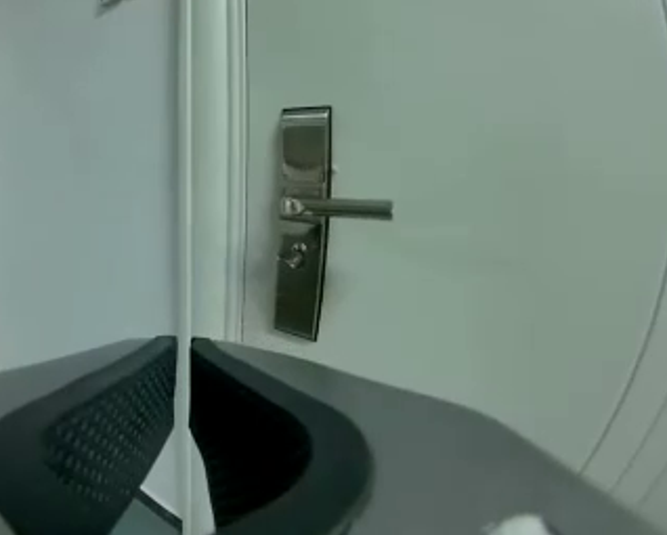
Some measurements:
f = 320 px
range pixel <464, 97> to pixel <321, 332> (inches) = 14
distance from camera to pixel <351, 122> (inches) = 15
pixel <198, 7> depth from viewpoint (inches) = 14
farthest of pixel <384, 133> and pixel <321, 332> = pixel <321, 332>
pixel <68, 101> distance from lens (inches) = 20
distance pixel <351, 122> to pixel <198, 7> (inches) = 12
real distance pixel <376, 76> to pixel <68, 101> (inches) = 29
